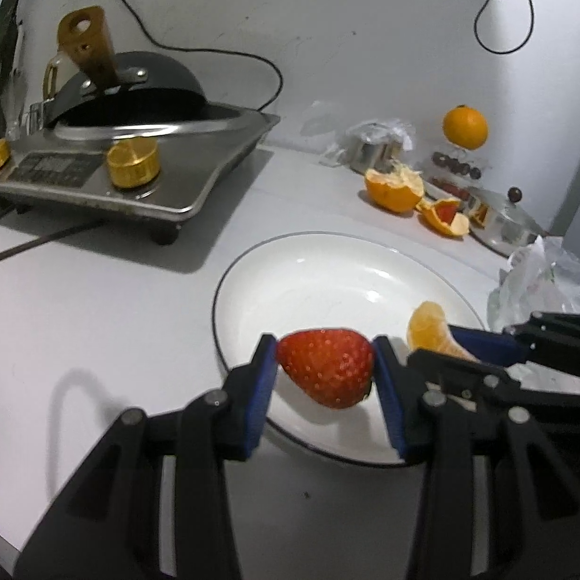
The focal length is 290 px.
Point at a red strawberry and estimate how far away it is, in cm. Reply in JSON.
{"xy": [327, 368], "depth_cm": 10.0}
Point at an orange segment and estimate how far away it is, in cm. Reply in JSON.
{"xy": [428, 328], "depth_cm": 14.8}
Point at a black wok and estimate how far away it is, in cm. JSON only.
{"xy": [140, 103], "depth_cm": 26.0}
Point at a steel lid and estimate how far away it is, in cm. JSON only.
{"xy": [503, 220], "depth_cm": 38.9}
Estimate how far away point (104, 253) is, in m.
0.195
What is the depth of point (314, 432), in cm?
12.4
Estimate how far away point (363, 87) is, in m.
0.529
